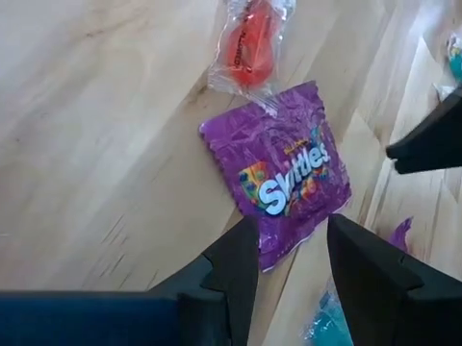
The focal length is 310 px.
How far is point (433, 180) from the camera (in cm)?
27.0
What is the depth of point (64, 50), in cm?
9.8
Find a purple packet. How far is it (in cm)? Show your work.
Position in the image: (280, 163)
Edges: (256, 104), (312, 230)
Size in pixels = sqrt((312 - 256)^2 + (230 - 104)^2) = 138 px
Real size ≈ 6.9 cm
Depth = focal length * real size / size in pixels = 310 * 6.9 / 138 = 15.5 cm
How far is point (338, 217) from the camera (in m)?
0.103
